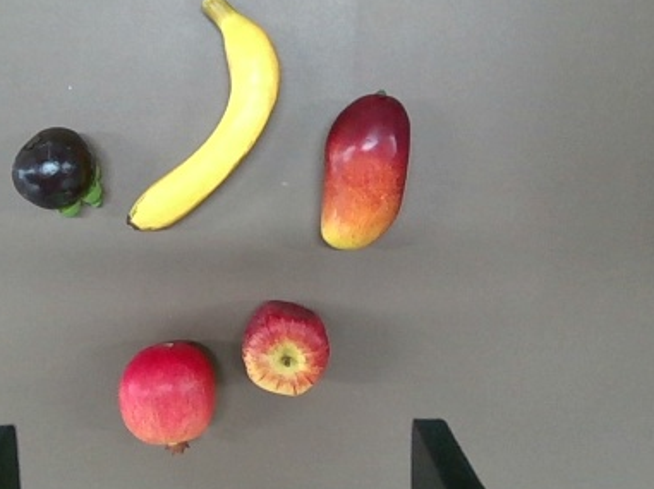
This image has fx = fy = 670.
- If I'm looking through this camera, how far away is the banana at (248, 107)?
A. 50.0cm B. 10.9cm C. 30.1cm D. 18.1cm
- A.
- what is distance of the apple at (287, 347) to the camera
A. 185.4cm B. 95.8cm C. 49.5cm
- C.
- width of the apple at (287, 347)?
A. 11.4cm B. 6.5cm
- B.
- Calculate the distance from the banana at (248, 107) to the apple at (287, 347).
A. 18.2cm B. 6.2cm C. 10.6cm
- A.
